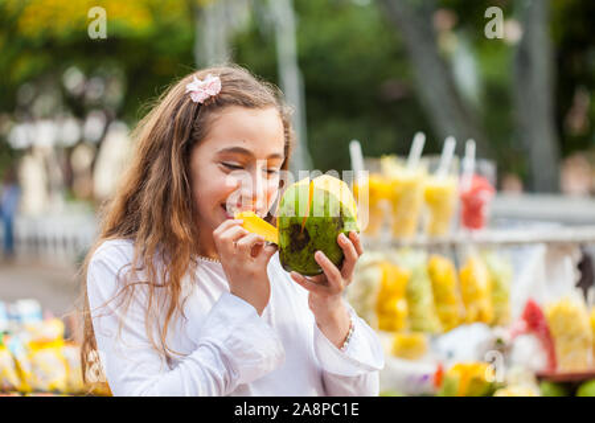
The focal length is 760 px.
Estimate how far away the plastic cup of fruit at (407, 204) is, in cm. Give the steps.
Edge pixels: (407, 169), (407, 238)
Physical span ≈ 35.4 cm
Apparent span = 238 - 169 = 69 px
Distance from the camera = focal length · physical span / apparent span = 760 · 35.4 / 69 = 389.9 cm
